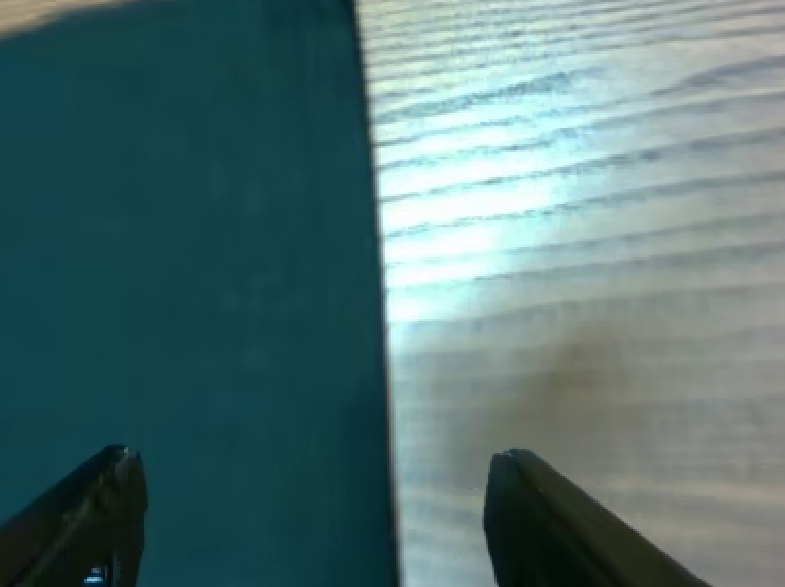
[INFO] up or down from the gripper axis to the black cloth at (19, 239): Down.
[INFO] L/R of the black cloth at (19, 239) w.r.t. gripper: Left.
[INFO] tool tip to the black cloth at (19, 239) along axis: 0.16 m.
